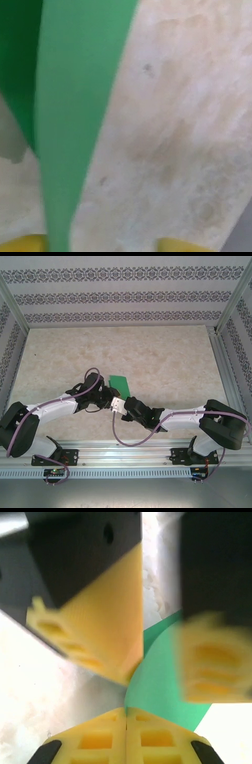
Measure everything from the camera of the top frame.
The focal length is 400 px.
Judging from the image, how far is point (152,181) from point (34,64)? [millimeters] 166 mm
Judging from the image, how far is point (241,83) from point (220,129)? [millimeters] 44 mm
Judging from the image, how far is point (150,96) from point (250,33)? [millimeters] 118 mm
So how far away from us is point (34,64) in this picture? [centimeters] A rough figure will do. 15 cm
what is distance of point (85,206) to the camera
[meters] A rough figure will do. 0.23 m
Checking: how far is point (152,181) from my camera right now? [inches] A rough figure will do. 11 in
